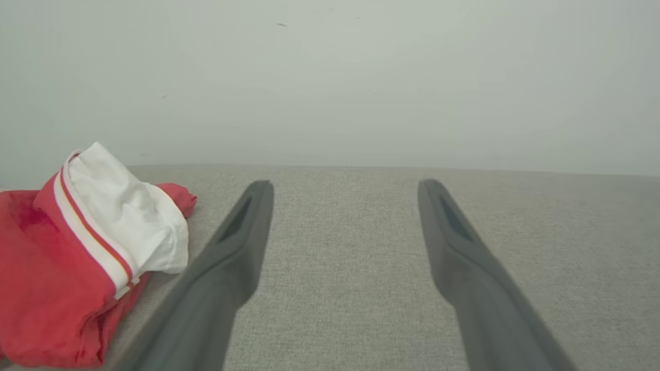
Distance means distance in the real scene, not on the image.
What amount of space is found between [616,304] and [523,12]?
44.4 cm

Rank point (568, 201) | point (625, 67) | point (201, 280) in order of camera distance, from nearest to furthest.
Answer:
point (201, 280) → point (568, 201) → point (625, 67)

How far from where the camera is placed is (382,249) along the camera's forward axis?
32.2 cm

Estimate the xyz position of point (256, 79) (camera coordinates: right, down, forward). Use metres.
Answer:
(-0.120, -0.175, 0.601)

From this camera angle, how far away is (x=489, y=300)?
68 millimetres

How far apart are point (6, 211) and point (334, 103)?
0.443 metres

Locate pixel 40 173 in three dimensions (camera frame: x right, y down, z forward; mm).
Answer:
(-559, -24, 731)

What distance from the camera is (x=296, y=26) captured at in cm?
55.6

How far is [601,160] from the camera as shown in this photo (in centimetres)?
61.9

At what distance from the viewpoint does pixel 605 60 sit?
0.538 metres

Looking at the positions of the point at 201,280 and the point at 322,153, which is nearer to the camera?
the point at 201,280

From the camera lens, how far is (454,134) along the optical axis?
620mm

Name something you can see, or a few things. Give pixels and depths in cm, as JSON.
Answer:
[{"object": "garment", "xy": [24, 274], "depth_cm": 23.4}]

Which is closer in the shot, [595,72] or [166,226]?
[166,226]

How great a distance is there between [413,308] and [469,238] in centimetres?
20.3

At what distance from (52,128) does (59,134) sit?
0.048ft

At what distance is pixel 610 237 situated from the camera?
12.91 inches

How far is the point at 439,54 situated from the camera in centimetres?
55.7
